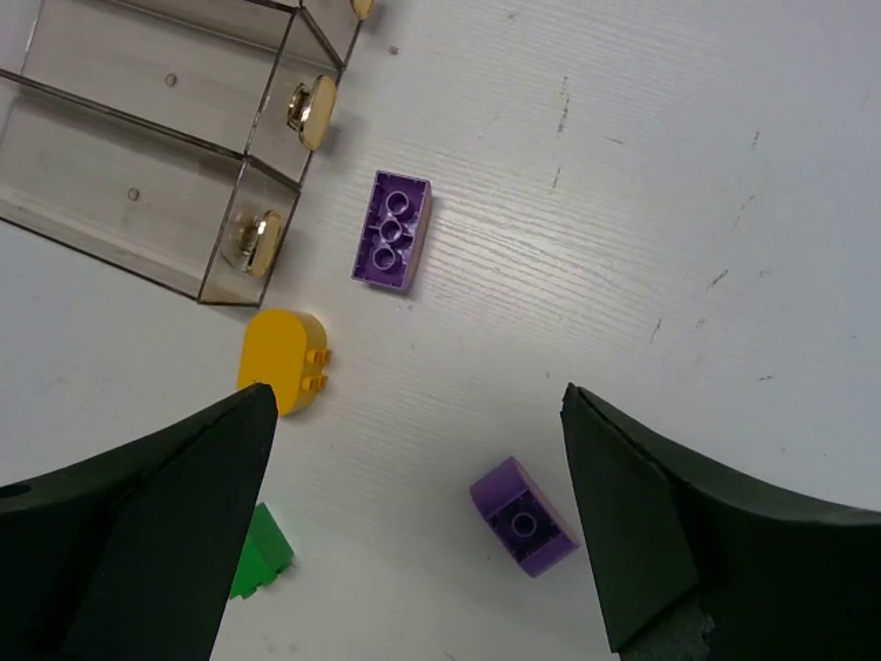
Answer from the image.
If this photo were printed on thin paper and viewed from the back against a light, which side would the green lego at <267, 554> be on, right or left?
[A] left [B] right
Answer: B
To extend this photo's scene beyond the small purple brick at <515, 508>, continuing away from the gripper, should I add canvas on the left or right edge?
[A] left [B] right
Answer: B
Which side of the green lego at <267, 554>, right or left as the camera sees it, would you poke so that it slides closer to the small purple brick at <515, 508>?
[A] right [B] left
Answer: B
